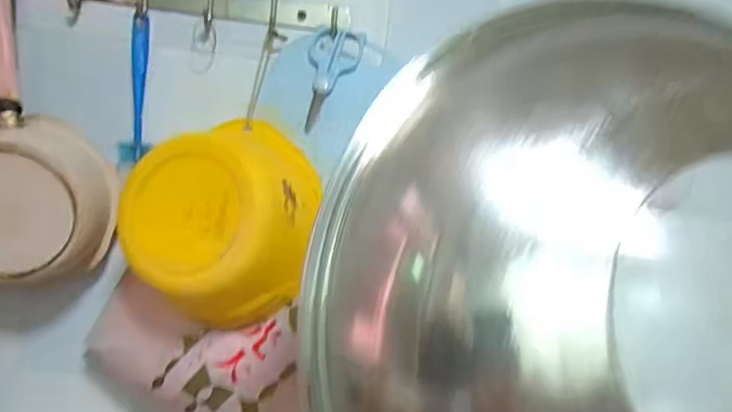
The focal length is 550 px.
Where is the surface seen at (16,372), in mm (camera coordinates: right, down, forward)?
(-482, 229, 754)

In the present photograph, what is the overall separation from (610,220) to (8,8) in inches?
28.53

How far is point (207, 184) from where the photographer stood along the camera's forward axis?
530 mm

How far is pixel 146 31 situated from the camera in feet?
2.337

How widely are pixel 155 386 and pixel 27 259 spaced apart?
20.3 cm

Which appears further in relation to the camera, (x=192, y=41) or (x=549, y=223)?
(x=192, y=41)

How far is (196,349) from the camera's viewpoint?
626 mm

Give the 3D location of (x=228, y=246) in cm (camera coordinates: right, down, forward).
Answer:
(-13.4, 4.0, 53.2)

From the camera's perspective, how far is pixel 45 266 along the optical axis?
0.609 meters

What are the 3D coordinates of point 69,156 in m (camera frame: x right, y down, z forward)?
(-0.335, -0.056, 0.618)

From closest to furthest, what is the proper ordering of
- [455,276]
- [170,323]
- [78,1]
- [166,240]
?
[455,276] < [166,240] < [170,323] < [78,1]

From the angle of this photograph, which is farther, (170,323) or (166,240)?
(170,323)

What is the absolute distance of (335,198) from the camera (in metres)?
0.331

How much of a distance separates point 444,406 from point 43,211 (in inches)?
19.86

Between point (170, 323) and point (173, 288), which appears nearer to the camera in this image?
point (173, 288)

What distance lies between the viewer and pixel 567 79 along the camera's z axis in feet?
1.551

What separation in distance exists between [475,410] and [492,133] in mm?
257

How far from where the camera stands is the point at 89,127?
73.6cm

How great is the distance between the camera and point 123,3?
0.714m

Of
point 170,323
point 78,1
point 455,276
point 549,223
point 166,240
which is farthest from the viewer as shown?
point 78,1

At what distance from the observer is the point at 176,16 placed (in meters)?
0.712

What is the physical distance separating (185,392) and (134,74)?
1.334 ft

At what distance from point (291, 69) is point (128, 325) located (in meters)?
0.366
